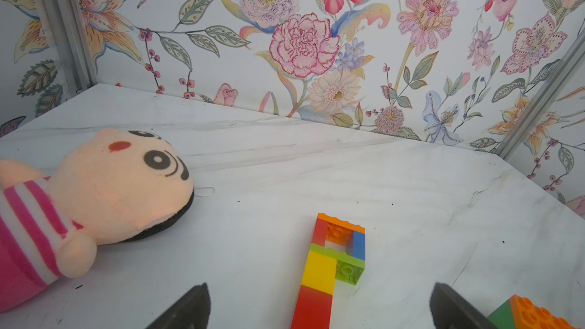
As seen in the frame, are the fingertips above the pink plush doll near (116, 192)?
No.

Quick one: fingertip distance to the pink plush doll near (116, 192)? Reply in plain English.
The gap is 199 mm.

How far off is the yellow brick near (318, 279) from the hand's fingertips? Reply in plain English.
About 137 mm.

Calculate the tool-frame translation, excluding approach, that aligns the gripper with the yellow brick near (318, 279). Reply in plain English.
The gripper should go 3 mm left and 103 mm down.

